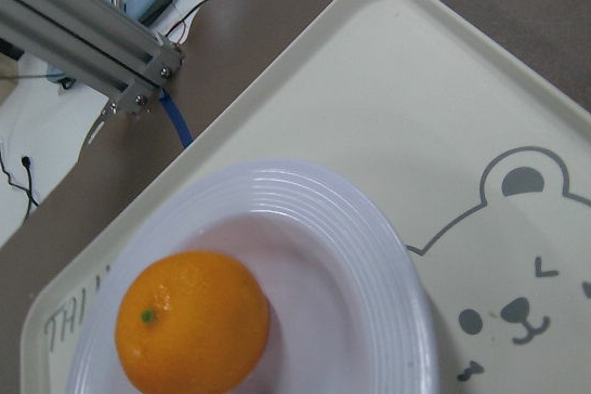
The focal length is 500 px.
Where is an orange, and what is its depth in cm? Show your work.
Position in the image: (195, 360)
Edge pixels: (120, 362), (261, 291)
Size in the image = sqrt((261 - 120)^2 + (362 - 291)^2) = 158 px
Physical size ≈ 7.1 cm
Distance from the camera = focal length * physical size / size in the image = 500 * 7.1 / 158 = 22.5 cm
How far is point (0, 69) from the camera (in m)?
1.016
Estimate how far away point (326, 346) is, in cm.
23.9
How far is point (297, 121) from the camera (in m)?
0.314
